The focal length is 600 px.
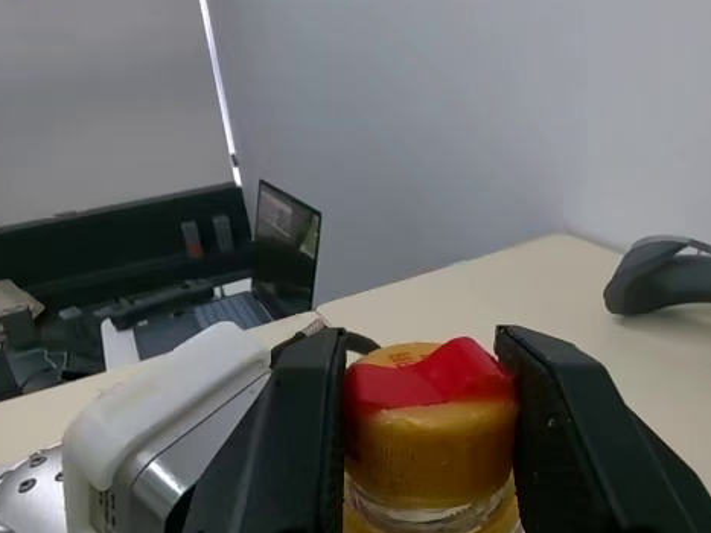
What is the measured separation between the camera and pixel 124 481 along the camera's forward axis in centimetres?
10.6

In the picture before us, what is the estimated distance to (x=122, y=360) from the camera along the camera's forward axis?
91.0 cm

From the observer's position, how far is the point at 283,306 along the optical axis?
944mm

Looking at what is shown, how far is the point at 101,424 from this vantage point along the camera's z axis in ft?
0.357

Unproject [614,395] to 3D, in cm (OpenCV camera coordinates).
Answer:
(3.1, 1.6, 7.1)

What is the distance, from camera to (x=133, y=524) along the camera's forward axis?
0.359ft

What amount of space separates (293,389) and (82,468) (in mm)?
60

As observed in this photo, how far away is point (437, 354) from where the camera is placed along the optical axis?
96 millimetres

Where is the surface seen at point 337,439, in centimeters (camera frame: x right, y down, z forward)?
(-0.2, 2.1, 7.1)

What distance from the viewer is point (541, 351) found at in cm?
8.1

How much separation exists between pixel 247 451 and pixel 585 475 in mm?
37

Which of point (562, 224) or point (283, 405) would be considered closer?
point (283, 405)

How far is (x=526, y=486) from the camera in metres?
0.079

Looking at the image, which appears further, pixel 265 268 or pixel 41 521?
pixel 265 268

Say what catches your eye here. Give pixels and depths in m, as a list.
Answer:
- yellow cap (430, 428): 0.081 m

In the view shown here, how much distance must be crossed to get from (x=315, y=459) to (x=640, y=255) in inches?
22.46

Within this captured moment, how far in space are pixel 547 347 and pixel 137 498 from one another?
7.6cm

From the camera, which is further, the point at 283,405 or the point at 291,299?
the point at 291,299
